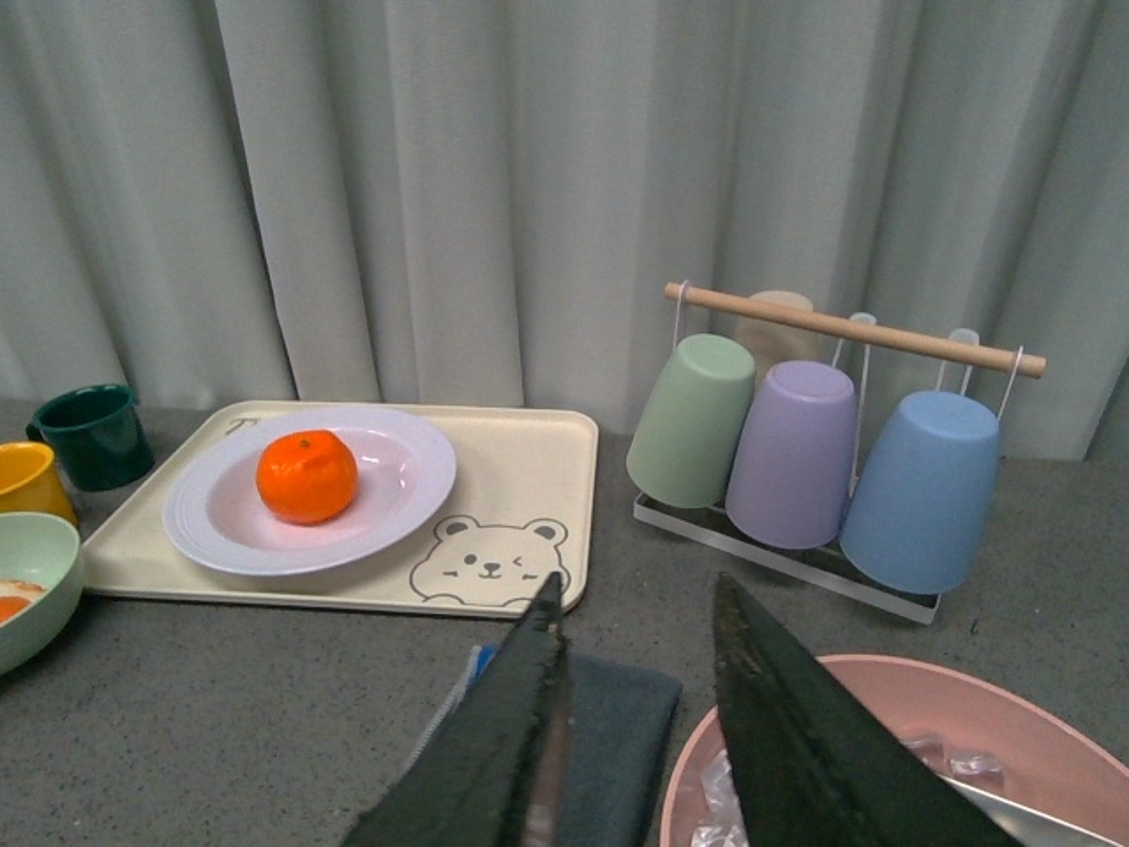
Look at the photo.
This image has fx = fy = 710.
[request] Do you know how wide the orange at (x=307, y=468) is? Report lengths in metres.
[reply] 0.075
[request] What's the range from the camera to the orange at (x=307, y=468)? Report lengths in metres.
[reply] 0.534
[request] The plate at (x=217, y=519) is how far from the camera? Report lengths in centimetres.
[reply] 53.4
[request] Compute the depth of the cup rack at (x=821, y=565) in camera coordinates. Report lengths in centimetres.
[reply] 50.5
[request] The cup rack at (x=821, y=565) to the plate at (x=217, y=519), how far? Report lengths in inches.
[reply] 17.8
